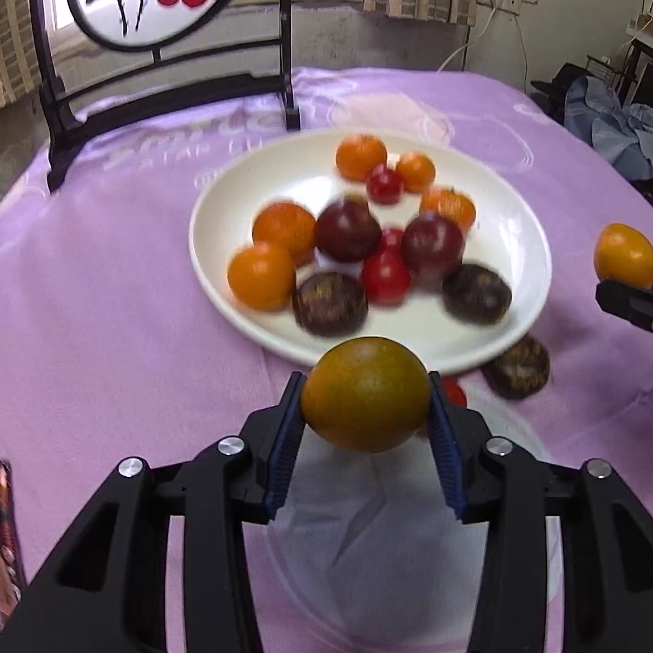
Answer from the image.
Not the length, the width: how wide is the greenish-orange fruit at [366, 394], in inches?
It's about 1.5 inches across.
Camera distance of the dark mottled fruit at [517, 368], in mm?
174 millimetres.
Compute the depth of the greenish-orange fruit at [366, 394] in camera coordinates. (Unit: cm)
Approximately 9.4 centimetres.
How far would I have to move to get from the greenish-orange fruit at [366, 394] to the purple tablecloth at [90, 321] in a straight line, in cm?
Roughly 21.9 centimetres.
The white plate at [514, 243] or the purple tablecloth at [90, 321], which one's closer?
The nearer one is the purple tablecloth.
